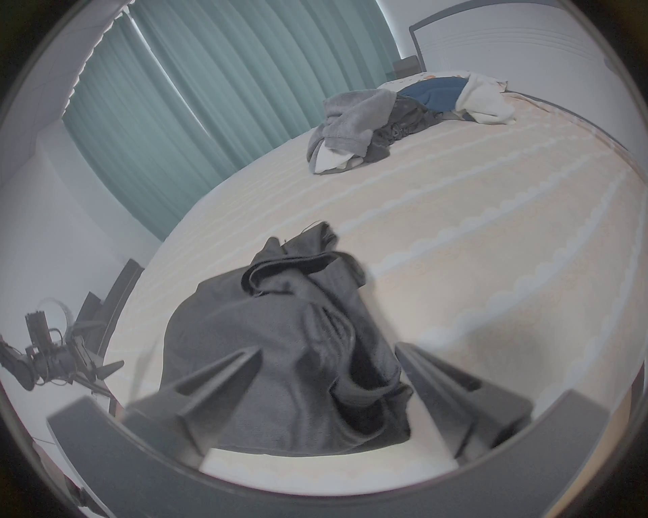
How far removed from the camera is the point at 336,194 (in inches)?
10.49

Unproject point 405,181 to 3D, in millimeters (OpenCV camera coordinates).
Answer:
(113, -107, 216)

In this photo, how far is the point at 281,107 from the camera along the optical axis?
1.089 metres

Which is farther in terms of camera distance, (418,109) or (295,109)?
(295,109)

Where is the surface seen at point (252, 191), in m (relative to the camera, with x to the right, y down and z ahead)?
(-0.227, -0.215, 0.513)

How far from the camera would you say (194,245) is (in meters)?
0.458

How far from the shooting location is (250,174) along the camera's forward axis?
792mm

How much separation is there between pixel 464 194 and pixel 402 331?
0.169m

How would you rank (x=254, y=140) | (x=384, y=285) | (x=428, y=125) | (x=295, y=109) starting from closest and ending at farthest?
(x=384, y=285)
(x=428, y=125)
(x=295, y=109)
(x=254, y=140)

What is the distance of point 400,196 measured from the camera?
0.658ft

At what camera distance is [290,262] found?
0.156 m

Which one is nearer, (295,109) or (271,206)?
(271,206)

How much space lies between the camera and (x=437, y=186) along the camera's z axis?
0.602ft

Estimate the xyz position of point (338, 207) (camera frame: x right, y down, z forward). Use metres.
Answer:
(0.020, -0.073, 0.241)

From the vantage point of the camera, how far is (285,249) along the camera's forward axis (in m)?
0.204

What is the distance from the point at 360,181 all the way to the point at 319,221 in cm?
9.7

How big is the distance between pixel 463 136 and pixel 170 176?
2.240 meters

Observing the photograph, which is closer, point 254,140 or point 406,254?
point 406,254

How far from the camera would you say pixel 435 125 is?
0.310 m

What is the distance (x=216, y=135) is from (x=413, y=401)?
186.0 cm

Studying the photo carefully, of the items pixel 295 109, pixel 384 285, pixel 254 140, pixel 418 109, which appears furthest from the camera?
pixel 254 140

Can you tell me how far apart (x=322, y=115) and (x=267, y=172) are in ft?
3.360

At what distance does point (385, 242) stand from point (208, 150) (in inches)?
71.57
